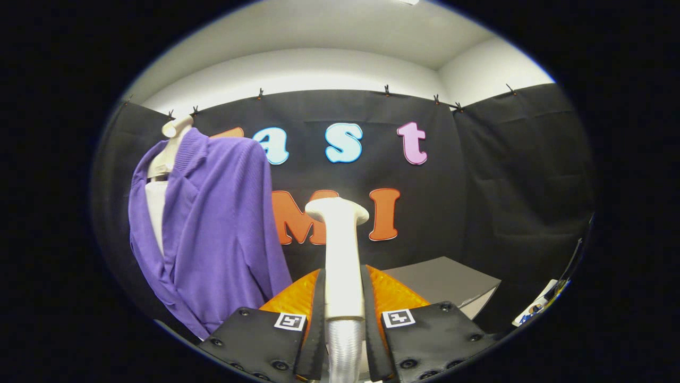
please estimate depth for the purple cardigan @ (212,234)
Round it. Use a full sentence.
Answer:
The distance between the lens and the purple cardigan @ (212,234) is 18cm.
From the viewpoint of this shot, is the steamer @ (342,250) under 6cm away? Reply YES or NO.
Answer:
NO
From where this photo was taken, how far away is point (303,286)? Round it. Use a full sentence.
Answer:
Point (303,286) lies at roughly 10cm from the camera.
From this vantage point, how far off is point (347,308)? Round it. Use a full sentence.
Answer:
The camera sees point (347,308) at a depth of 9cm.
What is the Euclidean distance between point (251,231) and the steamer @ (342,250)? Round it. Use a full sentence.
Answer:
The real-world distance between point (251,231) and the steamer @ (342,250) is approximately 14cm.
